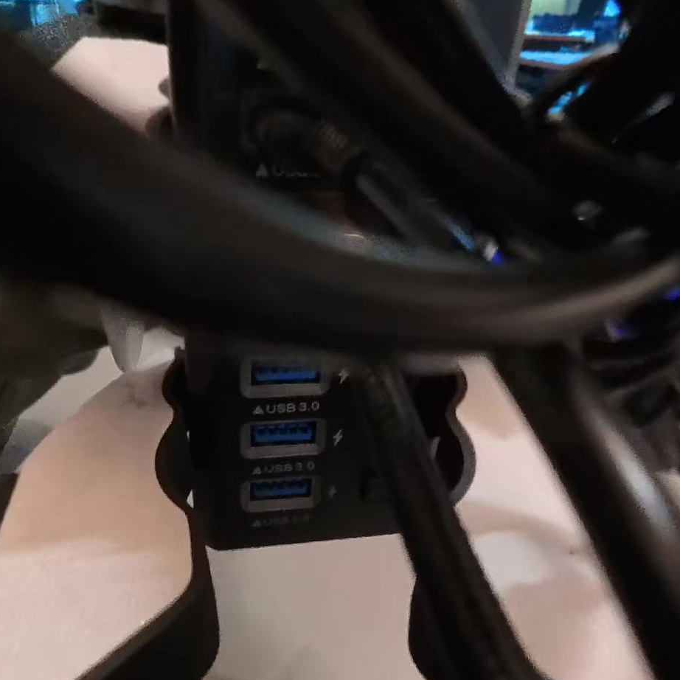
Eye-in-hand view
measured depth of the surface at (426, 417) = 11.8 cm
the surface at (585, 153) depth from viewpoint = 5.9 cm
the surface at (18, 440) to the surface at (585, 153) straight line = 34.2 cm
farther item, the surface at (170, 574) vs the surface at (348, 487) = the surface at (348, 487)
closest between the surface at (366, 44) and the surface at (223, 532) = the surface at (366, 44)
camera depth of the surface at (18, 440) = 32.2 cm
